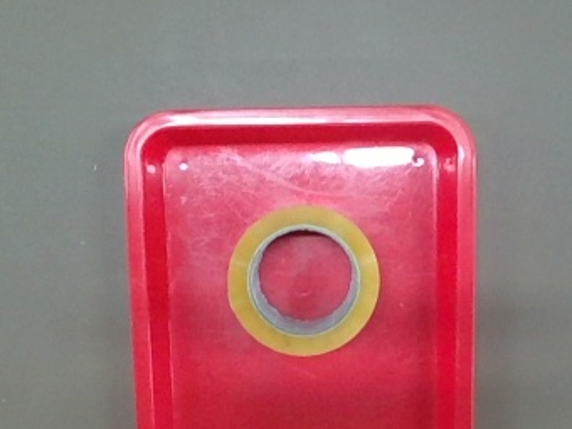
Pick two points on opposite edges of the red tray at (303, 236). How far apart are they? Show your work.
Actual size: about 26.1 cm
Opposite edges: (133, 323), (471, 316)
Size in the image = sqrt((471 - 133)^2 + (323 - 316)^2) = 338 px
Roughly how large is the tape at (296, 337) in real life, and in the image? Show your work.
Actual size: about 11.0 cm
Opposite edges: (229, 280), (379, 280)
Size in the image = 379 - 229 = 150 px
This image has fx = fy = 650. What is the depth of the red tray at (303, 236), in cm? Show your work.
Distance from the camera = focal length * actual size / size in the image = 650 * 26.1 / 338 = 50.2 cm
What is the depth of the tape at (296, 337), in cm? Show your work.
Distance from the camera = focal length * actual size / size in the image = 650 * 11.0 / 150 = 47.7 cm
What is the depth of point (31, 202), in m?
0.524
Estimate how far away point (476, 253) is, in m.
0.524
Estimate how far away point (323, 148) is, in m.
0.515
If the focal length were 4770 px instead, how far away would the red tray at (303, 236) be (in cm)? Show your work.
Distance from the camera = focal length * actual size / size in the image = 4770 * 26.1 / 338 = 368.3 cm
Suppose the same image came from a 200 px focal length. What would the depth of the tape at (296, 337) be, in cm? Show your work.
Distance from the camera = focal length * actual size / size in the image = 200 * 11.0 / 150 = 14.7 cm
